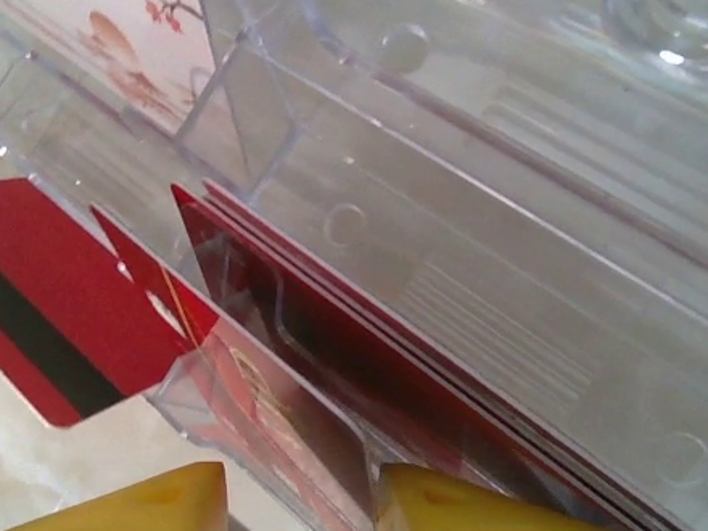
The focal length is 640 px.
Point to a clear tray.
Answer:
(557,187)

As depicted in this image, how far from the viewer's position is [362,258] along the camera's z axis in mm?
157

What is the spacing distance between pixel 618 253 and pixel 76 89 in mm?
156

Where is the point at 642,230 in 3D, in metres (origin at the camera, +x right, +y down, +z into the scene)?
(0.062, -0.007, 0.141)

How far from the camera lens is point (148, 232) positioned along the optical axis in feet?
0.572

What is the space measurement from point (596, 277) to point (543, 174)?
0.085 ft

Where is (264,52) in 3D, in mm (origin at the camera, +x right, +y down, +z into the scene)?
(-25, -59, 173)

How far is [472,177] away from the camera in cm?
15.3

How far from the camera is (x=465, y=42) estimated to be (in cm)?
15.8

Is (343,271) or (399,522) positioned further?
(343,271)

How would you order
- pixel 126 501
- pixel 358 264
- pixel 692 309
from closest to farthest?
pixel 126 501 < pixel 692 309 < pixel 358 264

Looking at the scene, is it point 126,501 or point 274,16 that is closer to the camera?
point 126,501

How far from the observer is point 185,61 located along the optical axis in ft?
0.298

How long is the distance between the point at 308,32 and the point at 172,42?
8.8 cm

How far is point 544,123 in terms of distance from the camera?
5.91 inches

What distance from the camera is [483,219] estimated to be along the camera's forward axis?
151 mm

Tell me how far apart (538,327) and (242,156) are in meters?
0.087

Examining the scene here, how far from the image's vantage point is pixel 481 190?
152 mm
